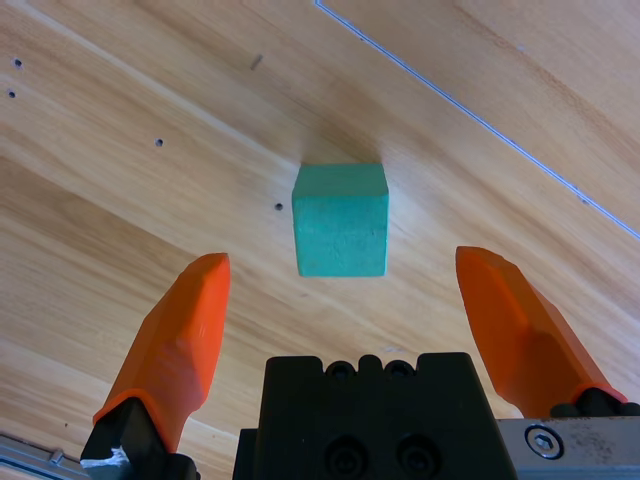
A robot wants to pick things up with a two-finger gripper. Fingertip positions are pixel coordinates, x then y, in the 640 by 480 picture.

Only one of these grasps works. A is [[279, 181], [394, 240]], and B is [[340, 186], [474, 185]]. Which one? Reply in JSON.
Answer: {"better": "A", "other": "finger_hits_object"}

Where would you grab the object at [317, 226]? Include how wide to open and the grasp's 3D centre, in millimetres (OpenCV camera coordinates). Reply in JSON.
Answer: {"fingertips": [[277, 210], [405, 208]], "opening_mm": 63, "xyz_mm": [11, -17, 194]}

